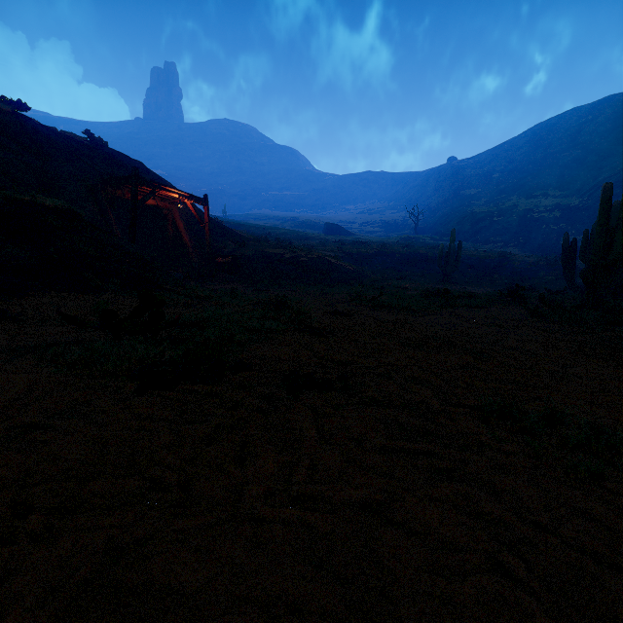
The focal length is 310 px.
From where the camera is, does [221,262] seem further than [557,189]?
No

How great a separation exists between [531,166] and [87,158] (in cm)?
8445

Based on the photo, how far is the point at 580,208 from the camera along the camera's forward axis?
4697 cm

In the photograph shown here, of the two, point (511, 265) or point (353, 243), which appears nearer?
point (511, 265)

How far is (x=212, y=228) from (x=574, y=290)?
22.5 m

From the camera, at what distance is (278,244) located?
24.6m

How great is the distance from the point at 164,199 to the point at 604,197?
19739mm

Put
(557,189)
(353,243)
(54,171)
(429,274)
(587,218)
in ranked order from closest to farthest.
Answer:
(54,171) → (429,274) → (353,243) → (587,218) → (557,189)

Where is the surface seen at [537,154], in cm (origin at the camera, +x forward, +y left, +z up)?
(7131, -5181, 3599)

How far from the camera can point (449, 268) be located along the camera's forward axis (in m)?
23.5

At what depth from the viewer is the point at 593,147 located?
62.5 metres

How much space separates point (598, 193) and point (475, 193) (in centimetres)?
2363

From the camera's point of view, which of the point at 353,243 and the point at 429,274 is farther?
the point at 353,243

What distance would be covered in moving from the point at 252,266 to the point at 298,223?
182 ft

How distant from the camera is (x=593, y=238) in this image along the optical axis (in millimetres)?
13773

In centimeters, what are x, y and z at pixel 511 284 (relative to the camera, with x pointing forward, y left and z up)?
(1959, -1258, 168)

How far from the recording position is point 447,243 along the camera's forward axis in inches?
2124

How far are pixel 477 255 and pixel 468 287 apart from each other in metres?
13.4

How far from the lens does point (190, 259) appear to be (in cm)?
1867

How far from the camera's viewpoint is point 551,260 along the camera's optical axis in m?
29.6

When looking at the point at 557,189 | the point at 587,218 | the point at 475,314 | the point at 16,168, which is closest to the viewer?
the point at 475,314

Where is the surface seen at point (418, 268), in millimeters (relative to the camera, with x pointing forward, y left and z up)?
(30484, -10431, 4239)

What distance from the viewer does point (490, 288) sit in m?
21.0
